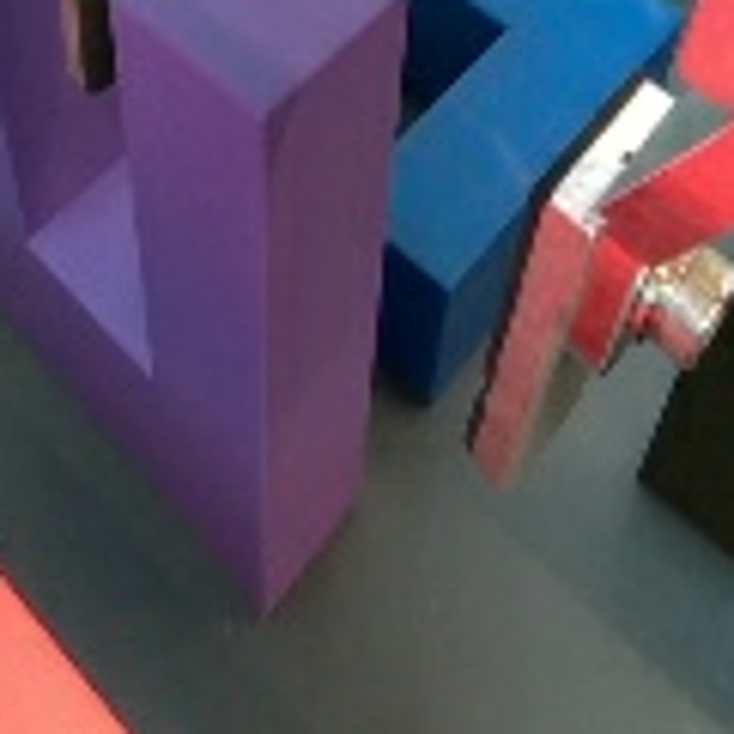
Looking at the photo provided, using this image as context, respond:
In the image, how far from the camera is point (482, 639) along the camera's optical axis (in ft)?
0.652

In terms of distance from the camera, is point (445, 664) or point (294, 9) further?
point (445, 664)

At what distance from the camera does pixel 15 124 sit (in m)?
0.179

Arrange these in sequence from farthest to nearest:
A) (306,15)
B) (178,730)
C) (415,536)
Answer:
(415,536)
(178,730)
(306,15)

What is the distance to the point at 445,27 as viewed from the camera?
26.2 centimetres

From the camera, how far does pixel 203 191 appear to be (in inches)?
5.37

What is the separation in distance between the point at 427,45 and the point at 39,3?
0.410 feet

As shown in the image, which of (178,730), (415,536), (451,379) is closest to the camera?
(178,730)

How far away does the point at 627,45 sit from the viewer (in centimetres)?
24.8

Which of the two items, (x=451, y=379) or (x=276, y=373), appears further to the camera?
(x=451, y=379)

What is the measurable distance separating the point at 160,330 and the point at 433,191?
0.076m

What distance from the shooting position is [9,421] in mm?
214

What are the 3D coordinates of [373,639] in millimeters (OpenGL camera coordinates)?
(1, -42, -196)

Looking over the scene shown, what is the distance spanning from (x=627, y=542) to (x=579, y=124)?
74 mm

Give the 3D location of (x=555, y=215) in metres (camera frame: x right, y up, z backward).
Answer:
(0.019, 0.012, -0.103)

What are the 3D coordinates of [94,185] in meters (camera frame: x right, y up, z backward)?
(-0.060, 0.030, -0.204)

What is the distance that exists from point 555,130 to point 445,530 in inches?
2.98

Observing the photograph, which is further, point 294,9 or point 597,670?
point 597,670

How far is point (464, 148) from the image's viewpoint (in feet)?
0.738

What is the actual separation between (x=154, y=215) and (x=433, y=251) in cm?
7.6

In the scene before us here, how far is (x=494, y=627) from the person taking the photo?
0.200 meters

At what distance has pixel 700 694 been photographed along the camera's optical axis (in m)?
0.198

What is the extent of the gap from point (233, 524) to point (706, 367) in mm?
95
